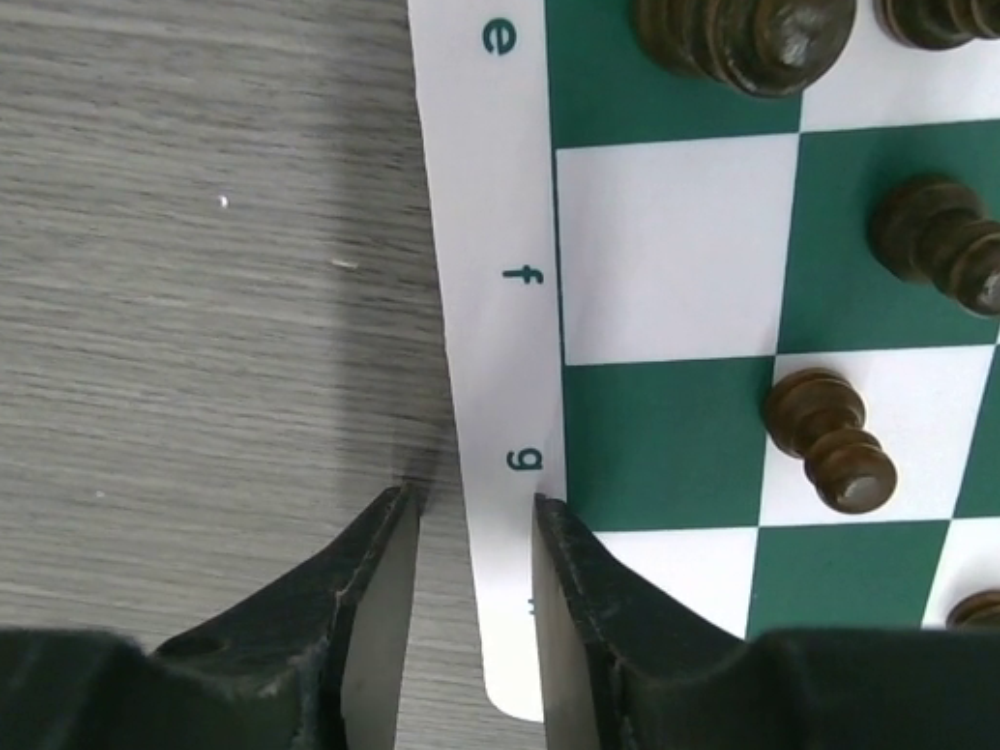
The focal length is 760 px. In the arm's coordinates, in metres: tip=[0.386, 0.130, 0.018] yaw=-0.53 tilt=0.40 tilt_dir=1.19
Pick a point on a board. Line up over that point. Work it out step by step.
Board: pixel (650, 250)
Spot straight below the gripper: (471, 502)
Gap right in the image ≈ 0.030 m
Gap up in the image ≈ 0.052 m
Image right, in the arm's axes = (cos(yaw), sin(yaw)) = (cos(-0.53), sin(-0.53)) = (0.863, -0.506)
Image up, in the arm's axes = (-sin(yaw), cos(yaw)) = (0.506, 0.863)
Move = gap right × image right + gap up × image up = 0.030 × (0.863, -0.506) + 0.052 × (0.506, 0.863) = (0.052, 0.030) m
Goal = tip + move = (0.386, 0.130) + (0.052, 0.030) = (0.438, 0.160) m
Distance to move = √(0.052² + 0.030²) = 0.060 m
Lined up before the move (within 0.02 m)? 0.060 ≥ 0.02, so no
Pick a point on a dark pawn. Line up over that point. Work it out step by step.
Dark pawn: pixel (815, 410)
Spot straight below the gripper: (471, 502)
Gap right in the image ≈ 0.059 m
Gap up in the image ≈ 0.029 m
Image right, in the arm's axes = (cos(yaw), sin(yaw)) = (cos(-0.53), sin(-0.53)) = (0.863, -0.506)
Image up, in the arm's axes = (-sin(yaw), cos(yaw)) = (0.506, 0.863)
Move = gap right × image right + gap up × image up = 0.059 × (0.863, -0.506) + 0.029 × (0.506, 0.863) = (0.066, -0.005) m
Goal = tip + move = (0.386, 0.130) + (0.066, -0.005) = (0.452, 0.125) m
Distance to move = √(0.066² + (-0.005)²) = 0.066 m
Lined up before the move (within 0.02 m)? 0.066 ≥ 0.02, so no
